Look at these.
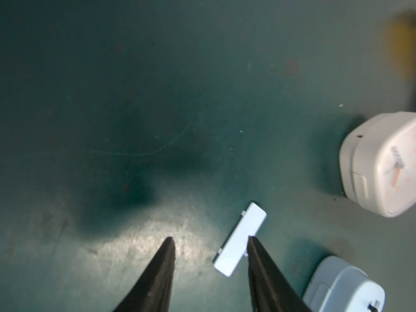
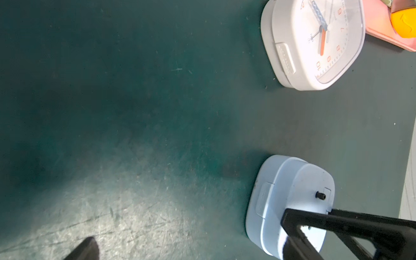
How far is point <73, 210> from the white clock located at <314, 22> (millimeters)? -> 212 millimetres
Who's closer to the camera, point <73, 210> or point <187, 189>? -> Point <73, 210>
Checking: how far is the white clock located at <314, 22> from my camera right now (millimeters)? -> 179 millimetres
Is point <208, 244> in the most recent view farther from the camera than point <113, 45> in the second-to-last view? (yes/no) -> Yes
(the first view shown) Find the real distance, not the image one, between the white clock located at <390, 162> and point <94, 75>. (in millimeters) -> 233 millimetres
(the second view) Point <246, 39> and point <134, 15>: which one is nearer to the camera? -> Point <134, 15>
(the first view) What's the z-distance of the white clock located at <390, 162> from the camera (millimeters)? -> 152 millimetres
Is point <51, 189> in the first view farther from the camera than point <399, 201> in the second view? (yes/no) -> No
